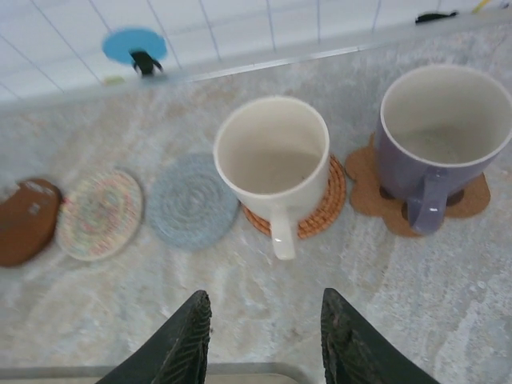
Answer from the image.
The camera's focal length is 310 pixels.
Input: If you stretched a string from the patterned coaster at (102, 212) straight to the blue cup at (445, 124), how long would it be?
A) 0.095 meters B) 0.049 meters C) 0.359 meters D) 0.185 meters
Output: C) 0.359 meters
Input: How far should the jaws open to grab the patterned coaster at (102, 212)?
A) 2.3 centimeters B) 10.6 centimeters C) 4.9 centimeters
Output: B) 10.6 centimeters
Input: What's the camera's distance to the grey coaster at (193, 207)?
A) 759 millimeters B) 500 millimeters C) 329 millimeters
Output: C) 329 millimeters
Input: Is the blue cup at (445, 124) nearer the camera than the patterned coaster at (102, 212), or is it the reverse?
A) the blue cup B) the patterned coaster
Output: A) the blue cup
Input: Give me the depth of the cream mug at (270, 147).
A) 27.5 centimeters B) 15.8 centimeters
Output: A) 27.5 centimeters
